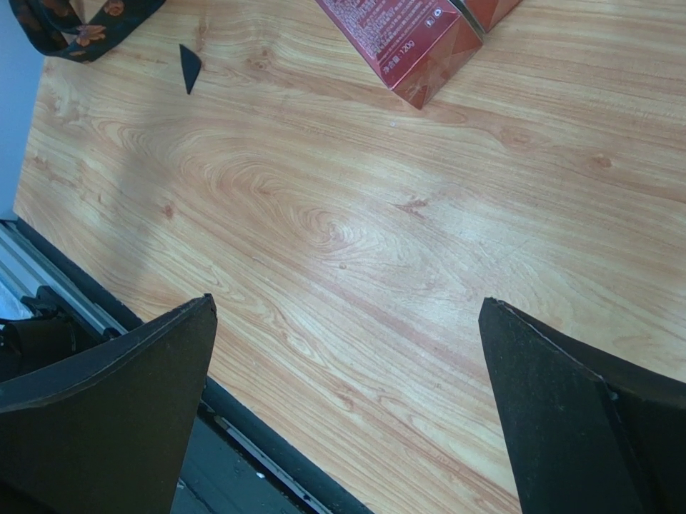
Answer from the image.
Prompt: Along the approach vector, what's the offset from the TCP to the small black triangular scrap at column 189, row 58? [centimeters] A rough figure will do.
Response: Around 34 centimeters forward.

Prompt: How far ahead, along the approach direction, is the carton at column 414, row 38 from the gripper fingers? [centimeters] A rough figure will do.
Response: Still 18 centimeters.

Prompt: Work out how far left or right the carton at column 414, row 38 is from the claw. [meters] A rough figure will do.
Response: It comes to 0.04 meters to the right.

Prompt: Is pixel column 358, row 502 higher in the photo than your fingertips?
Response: No.

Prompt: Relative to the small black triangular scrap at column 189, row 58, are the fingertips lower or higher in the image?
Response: In the image, the fingertips appear lower than the small black triangular scrap at column 189, row 58.

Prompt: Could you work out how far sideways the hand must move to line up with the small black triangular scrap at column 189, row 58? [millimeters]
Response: Probably 151 millimeters to the left.

